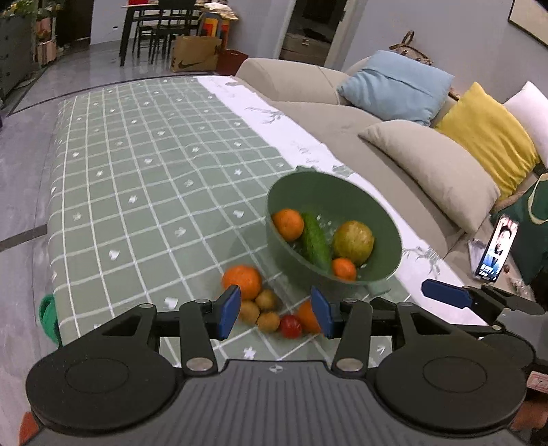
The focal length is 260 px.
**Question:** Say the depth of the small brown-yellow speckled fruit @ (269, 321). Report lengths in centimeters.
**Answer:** about 27.1 cm

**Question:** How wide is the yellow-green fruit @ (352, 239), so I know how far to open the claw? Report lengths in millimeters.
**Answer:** about 59 mm

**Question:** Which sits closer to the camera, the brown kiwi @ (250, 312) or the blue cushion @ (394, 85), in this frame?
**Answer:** the brown kiwi

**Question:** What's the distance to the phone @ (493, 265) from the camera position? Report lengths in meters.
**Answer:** about 0.418 m

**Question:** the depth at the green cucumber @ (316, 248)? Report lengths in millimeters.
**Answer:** about 323 mm

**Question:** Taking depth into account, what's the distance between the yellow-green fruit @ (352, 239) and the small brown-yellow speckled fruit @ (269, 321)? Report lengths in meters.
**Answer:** about 0.160 m

